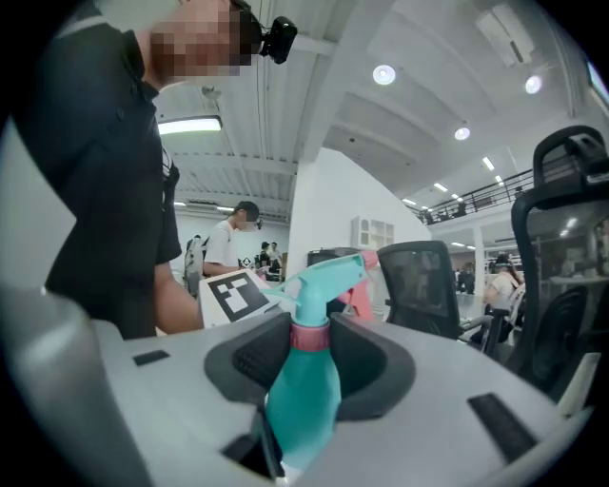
estimated 3D distance, point (186, 167) to point (373, 338): 401 centimetres
point (392, 166) or point (373, 338) in front: Point (373, 338)
Distance (point (279, 157), point (392, 166)): 467 centimetres
range delta point (186, 167) minus point (304, 165): 44 centimetres
depth to point (279, 157): 225 centimetres
depth of point (381, 157): 441 centimetres
camera-to-point (299, 210) distance: 185 centimetres
